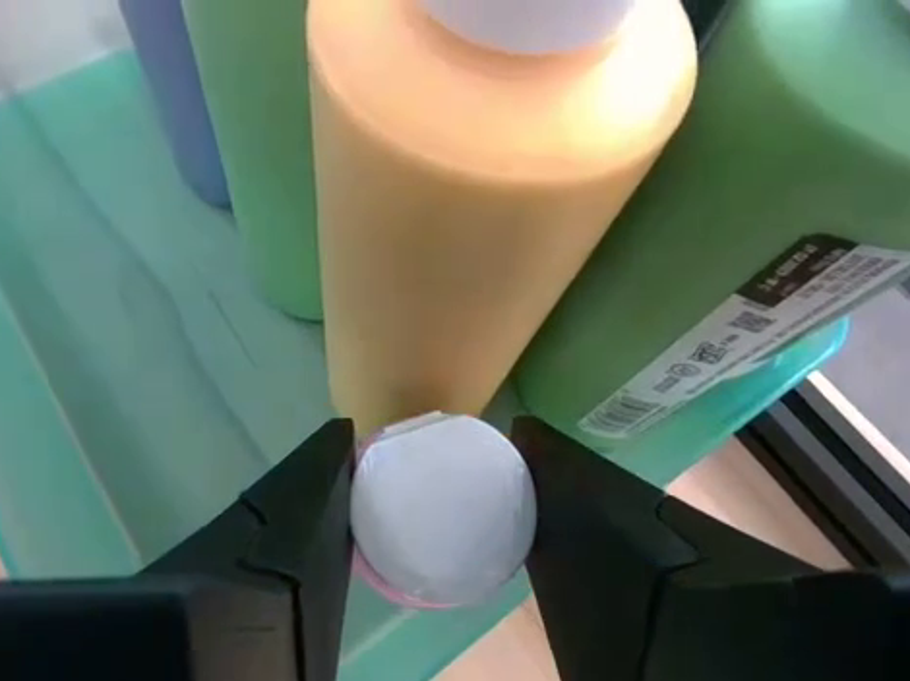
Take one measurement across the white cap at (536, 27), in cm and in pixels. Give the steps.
True span ≈ 1.8 cm
Edges: (446, 27), (616, 27)
Apparent span = 616 − 446 = 170 px
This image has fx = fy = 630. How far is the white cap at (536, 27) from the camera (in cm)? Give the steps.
Depth = focal length × true span ÷ apparent span = 630 × 1.8 ÷ 170 = 6.7 cm
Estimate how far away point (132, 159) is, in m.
0.23
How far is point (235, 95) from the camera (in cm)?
12.3
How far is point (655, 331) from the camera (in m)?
0.12
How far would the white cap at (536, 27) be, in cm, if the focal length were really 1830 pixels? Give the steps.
Depth = focal length × true span ÷ apparent span = 1830 × 1.8 ÷ 170 = 19.4 cm
